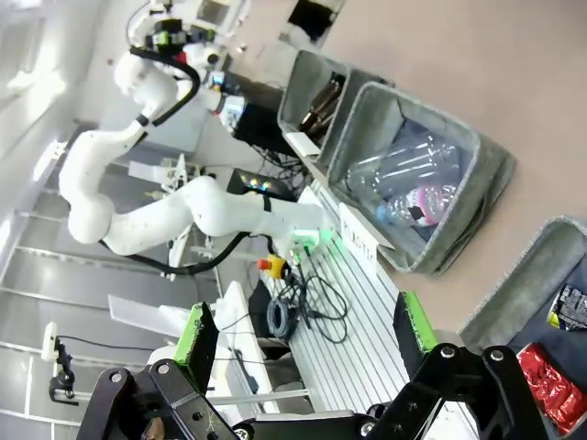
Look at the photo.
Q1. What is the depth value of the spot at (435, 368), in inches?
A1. That's 3.8 inches.

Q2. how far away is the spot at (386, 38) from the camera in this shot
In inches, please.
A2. Estimated at 26.3 inches.

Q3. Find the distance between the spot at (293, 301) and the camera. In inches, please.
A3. I'd estimate 40.9 inches.

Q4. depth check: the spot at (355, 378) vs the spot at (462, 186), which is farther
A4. The spot at (355, 378) is farther.

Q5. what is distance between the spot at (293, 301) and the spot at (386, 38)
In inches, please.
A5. roughly 31.4 inches

